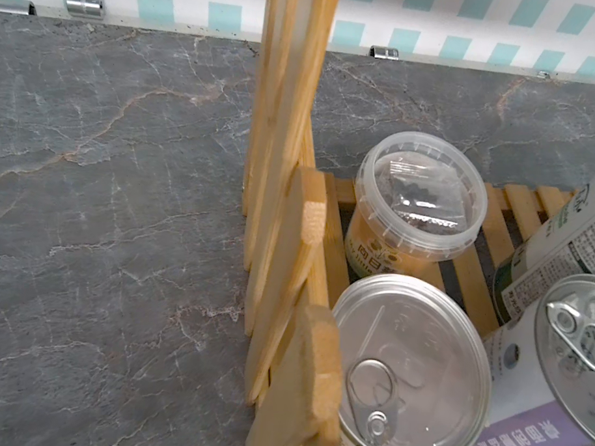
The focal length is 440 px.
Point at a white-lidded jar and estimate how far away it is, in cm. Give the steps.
Position in the image: (420, 209)
Endpoints: (356, 204), (487, 204)
Apparent size = 487 − 356 = 131 px
Actual size ≈ 6.9 cm
Depth = focal length × actual size ÷ apparent size = 440 × 6.9 ÷ 131 = 23.2 cm
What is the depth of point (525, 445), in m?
0.19
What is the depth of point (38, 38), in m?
0.33
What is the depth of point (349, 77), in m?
0.39
